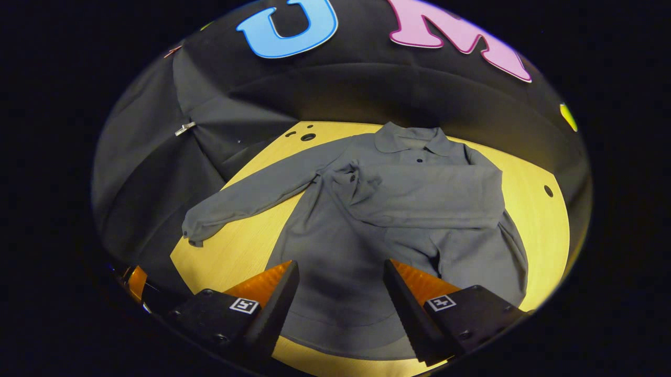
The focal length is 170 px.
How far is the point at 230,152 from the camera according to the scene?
73.9 centimetres

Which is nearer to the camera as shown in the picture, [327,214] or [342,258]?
[342,258]

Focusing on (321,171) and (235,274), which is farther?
(321,171)

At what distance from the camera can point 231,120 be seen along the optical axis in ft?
2.068

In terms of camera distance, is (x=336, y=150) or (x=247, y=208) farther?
(x=336, y=150)

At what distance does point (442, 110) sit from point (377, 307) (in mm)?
546

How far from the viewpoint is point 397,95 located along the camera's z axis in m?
0.380

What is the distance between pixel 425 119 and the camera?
16.73 inches

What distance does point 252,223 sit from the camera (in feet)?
1.099

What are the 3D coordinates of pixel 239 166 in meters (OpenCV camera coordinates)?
(-0.525, -0.163, 0.789)

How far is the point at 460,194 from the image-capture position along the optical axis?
27.6 cm

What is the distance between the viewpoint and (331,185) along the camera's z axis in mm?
358

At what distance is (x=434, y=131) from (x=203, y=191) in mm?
1075

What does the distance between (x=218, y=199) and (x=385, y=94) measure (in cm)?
58.4

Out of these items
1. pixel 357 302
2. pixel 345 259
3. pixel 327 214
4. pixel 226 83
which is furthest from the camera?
pixel 226 83

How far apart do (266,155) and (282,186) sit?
24.4cm

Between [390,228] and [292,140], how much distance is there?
1.621 feet

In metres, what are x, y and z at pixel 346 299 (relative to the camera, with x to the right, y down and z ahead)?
(0.015, 0.174, 0.197)

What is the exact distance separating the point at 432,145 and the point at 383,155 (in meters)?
0.152

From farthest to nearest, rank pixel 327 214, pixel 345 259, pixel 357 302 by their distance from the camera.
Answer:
pixel 327 214 > pixel 345 259 > pixel 357 302

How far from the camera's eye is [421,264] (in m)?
0.205

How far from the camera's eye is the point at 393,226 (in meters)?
0.262

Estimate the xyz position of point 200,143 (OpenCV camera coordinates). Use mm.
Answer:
(-725, -297, 639)
